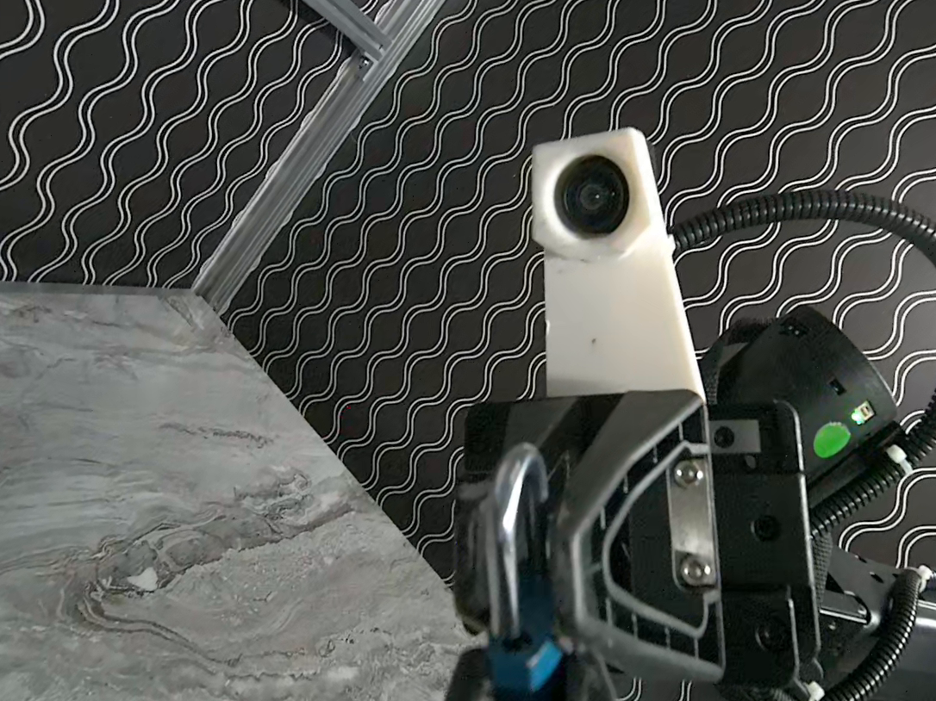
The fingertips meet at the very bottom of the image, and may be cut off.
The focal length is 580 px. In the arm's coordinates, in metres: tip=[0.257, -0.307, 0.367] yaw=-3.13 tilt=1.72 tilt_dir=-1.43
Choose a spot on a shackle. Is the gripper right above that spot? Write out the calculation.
Shackle: pixel (510, 534)
Going straight down, the gripper lands at: (532, 671)
Gap right in the picture ≈ -0.017 m
Gap up in the picture ≈ 0.001 m
Picture right, in the arm's axes = (cos(yaw), sin(yaw)) = (cos(-3.13), sin(-3.13)) = (-1.000, -0.012)
Picture up, in the arm's axes = (-sin(yaw), cos(yaw)) = (0.012, -1.000)
Move = gap right * picture right + gap up * picture up = -0.017 * (-1.000, -0.012) + 0.001 * (0.012, -1.000) = (0.017, -0.001) m
Goal = tip + move = (0.257, -0.307) + (0.017, -0.001) = (0.274, -0.308) m
Length of the move = sqrt(0.017^2 + (-0.001)^2) = 0.017 m
Lined up (within 0.02 m)? 0.017 < 0.02, so yes
